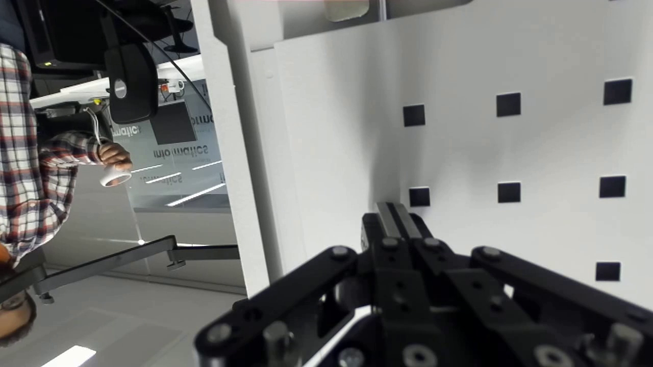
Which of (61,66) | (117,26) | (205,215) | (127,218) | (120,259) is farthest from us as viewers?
(127,218)

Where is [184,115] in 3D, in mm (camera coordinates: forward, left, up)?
(3246, 1271, 625)

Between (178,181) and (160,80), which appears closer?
(160,80)

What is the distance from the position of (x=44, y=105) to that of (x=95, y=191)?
4.349ft

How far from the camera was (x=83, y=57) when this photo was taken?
2454 millimetres

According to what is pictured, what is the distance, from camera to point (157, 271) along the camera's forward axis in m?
4.298

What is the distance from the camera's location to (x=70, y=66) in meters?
2.704

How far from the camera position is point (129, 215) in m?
4.429

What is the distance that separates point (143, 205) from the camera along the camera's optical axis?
4297 mm

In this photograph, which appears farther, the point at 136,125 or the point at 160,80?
the point at 136,125

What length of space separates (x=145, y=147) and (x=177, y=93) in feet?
4.019

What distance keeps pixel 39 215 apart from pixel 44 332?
2077 mm

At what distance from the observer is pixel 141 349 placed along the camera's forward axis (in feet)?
7.798

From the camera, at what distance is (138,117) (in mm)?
2259

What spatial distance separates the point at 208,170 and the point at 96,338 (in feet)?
5.920

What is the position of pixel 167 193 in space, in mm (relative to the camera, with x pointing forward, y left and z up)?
(4104, 1804, -128)

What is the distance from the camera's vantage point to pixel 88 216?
4.804 metres

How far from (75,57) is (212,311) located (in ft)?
7.650

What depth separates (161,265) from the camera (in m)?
4.230

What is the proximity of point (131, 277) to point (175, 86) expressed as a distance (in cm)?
273.5

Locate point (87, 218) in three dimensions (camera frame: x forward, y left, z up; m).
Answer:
(4.811, 3.217, -0.487)

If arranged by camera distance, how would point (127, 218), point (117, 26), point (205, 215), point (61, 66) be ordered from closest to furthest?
point (117, 26), point (61, 66), point (205, 215), point (127, 218)
